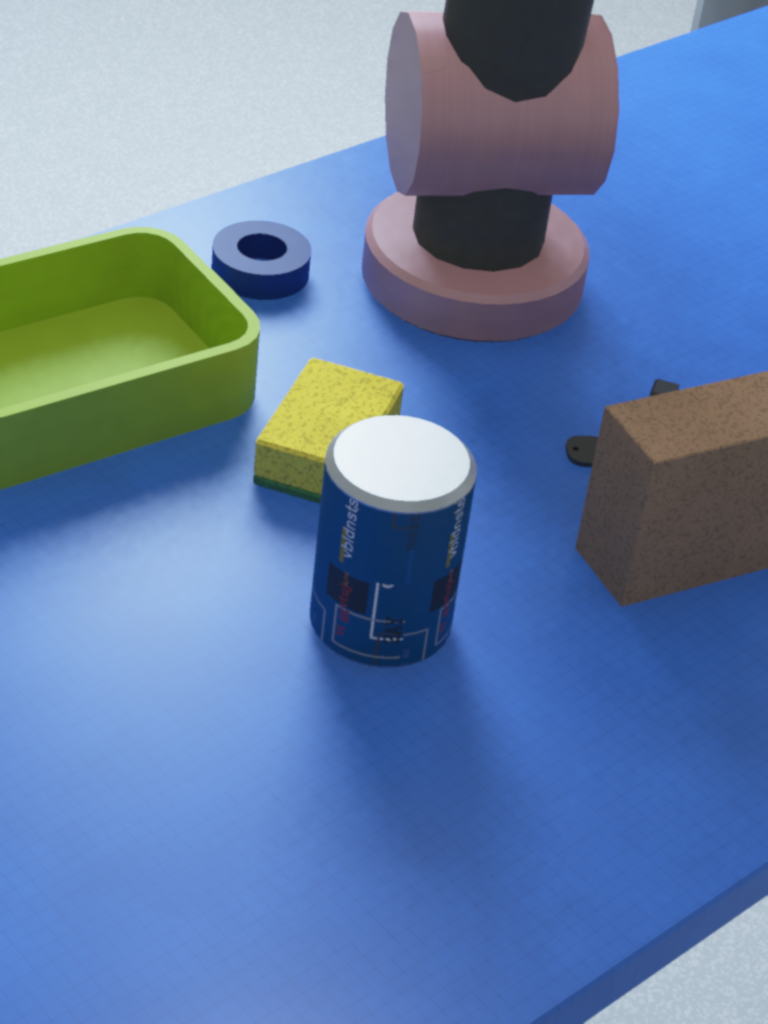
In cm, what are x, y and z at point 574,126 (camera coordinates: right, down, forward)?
(11.1, -22.5, 120.6)

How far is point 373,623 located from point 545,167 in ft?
1.119

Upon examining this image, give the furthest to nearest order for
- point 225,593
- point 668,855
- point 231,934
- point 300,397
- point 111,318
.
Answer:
1. point 111,318
2. point 300,397
3. point 225,593
4. point 668,855
5. point 231,934

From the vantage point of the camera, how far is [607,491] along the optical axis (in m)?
1.086

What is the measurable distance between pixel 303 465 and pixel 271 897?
0.927 feet

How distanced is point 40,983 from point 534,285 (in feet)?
1.867

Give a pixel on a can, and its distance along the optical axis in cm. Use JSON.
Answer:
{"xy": [391, 540], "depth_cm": 98.6}

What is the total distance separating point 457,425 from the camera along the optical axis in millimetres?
1208

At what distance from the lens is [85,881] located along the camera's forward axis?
922 millimetres

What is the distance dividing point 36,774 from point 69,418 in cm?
23.1

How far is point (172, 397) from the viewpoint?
115.4 centimetres

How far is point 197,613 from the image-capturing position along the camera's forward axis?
106.3cm

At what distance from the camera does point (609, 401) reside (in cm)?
124.2

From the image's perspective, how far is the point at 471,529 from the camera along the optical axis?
1.137 metres

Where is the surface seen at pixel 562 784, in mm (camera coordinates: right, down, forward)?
(86, 131, 996)

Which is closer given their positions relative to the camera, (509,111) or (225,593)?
(225,593)

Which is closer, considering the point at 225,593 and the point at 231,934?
the point at 231,934

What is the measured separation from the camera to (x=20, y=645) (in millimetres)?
1032
